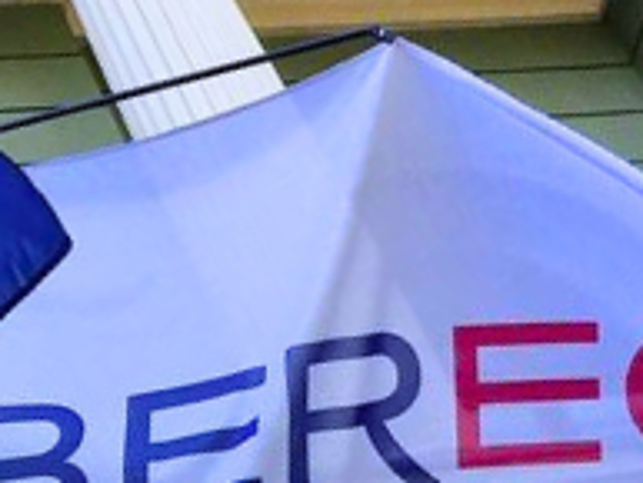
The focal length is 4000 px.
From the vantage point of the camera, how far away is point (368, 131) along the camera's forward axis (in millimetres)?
6164

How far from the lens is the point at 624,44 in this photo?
11795mm

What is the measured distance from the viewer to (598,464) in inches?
235

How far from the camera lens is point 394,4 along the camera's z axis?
38.5 feet

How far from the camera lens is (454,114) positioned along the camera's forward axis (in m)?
6.22

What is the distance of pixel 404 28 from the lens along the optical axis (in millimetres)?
11587

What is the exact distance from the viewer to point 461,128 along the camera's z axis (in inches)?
244
